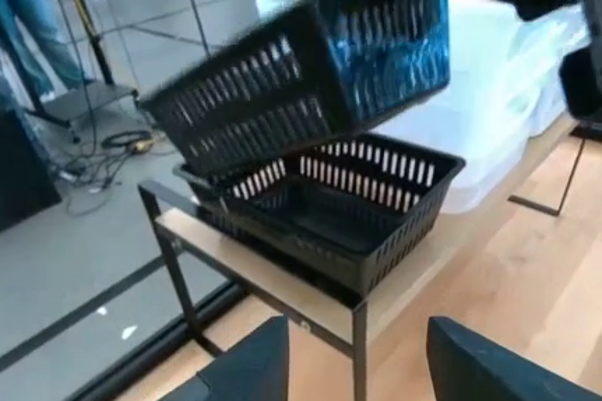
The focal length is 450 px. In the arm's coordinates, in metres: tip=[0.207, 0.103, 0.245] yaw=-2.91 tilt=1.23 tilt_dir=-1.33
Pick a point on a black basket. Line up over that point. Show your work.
Black basket: at (347, 57)
Spot straight below the gripper: below the image
Error right in the image ≈ 0.002 m
Error up in the image ≈ 0.105 m
Image right, in the arm's axes = (cos(yaw), sin(yaw)) = (cos(-2.91), sin(-2.91)) = (-0.973, -0.230)
Image up, in the arm's axes = (-sin(yaw), cos(yaw)) = (0.230, -0.973)
Move = error right × image right + error up × image up = 0.002 × (-0.973, -0.230) + 0.105 × (0.230, -0.973) = (0.022, -0.103) m
Goal = tip + move = (0.207, 0.103) + (0.022, -0.103) = (0.229, 0.000) m
Distance to move = √(0.022² + (-0.103)²) = 0.105 m
Lined up already (within 0.02 m)? 0.105 ≥ 0.02, so no
